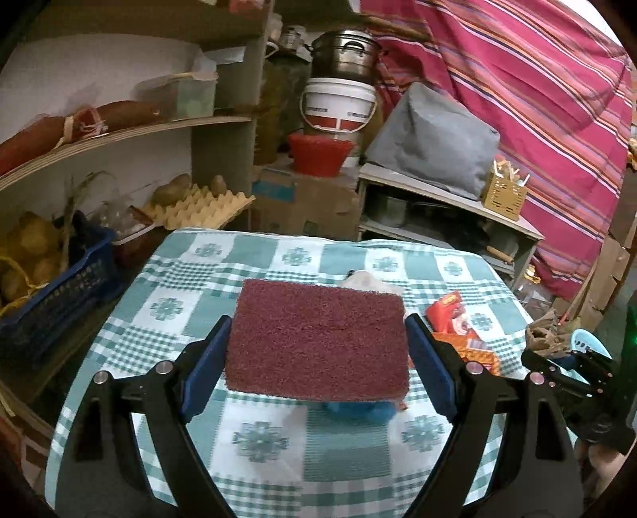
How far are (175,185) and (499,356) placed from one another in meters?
0.876

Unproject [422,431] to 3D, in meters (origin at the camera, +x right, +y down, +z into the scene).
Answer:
(0.105, 0.179, 0.183)

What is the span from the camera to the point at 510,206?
26.42 inches

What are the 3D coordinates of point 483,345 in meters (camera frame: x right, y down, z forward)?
(0.193, 0.107, 0.226)

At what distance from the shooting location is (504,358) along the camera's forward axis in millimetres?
260

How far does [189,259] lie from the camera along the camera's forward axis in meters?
0.371

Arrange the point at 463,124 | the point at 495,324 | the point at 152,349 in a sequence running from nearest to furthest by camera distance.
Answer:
the point at 152,349
the point at 495,324
the point at 463,124

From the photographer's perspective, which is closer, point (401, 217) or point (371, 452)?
point (371, 452)

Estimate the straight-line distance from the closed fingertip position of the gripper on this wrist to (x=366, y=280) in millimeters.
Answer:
225

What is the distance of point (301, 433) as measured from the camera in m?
0.179

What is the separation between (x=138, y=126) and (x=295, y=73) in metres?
0.810

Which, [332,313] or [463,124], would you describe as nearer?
[332,313]

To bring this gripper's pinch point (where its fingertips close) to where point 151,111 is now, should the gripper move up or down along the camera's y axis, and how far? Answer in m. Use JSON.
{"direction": "up", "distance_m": 0.325}

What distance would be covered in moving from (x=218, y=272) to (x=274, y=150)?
68.2 cm

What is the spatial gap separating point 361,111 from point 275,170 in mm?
433

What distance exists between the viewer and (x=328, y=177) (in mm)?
783

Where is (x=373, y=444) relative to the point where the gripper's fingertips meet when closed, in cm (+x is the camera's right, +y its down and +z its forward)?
(5.1, 14.2, 4.2)

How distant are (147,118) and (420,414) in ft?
2.107

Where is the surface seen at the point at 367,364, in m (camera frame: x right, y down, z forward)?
(0.021, 0.047, 0.095)

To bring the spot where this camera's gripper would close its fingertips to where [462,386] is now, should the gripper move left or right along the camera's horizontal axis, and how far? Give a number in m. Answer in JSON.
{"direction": "right", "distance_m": 0.047}

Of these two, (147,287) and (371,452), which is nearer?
(371,452)

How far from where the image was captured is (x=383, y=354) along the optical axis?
99mm

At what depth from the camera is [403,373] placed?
3.72 inches

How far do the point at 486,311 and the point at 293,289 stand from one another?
39.6 centimetres

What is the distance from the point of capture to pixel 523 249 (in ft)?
2.350

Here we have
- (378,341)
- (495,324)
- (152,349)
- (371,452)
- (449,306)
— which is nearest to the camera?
(378,341)

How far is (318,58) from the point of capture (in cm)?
74.5
